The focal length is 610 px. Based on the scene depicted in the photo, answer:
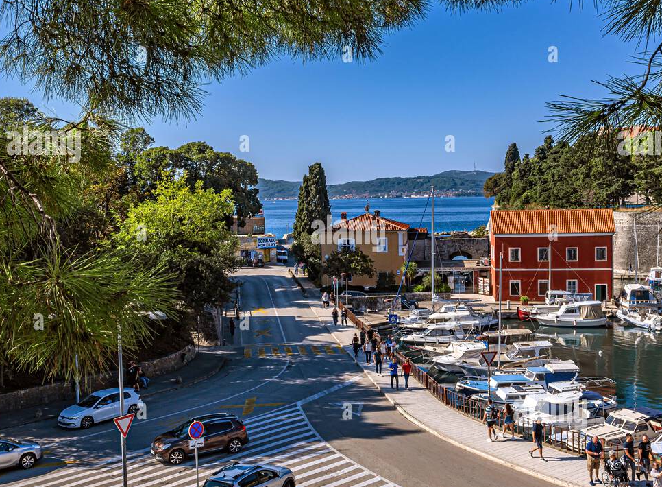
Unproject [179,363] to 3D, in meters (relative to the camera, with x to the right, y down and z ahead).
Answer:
(-8.68, 6.90, 34.91)

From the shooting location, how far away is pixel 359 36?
5.73 metres

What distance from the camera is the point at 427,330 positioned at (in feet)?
140

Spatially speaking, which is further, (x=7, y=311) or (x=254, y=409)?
(x=254, y=409)

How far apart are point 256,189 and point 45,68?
73.5 m

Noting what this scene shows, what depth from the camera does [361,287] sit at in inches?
2458

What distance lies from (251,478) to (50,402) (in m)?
16.1

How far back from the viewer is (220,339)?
42.9m

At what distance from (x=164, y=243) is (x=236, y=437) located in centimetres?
1837

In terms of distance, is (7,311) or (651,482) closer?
(7,311)

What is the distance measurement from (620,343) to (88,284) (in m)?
48.6

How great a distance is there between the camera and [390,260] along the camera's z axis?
2505 inches

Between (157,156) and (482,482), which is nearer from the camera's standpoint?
(482,482)

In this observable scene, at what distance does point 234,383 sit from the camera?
31192mm

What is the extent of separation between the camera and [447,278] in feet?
215

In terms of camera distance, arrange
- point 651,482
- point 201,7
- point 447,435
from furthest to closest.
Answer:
point 447,435 > point 651,482 > point 201,7

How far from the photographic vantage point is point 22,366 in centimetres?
325

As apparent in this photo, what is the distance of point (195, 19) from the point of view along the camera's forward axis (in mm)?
4949

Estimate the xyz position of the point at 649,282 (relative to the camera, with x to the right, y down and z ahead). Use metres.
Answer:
(38.08, 4.65, 71.32)

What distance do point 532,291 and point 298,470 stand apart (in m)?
45.5

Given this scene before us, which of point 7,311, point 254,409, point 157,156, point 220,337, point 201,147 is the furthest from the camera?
point 201,147

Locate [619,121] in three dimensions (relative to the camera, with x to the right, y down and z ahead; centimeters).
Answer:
(198, -83, 413)

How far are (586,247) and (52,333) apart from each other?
60.2 metres
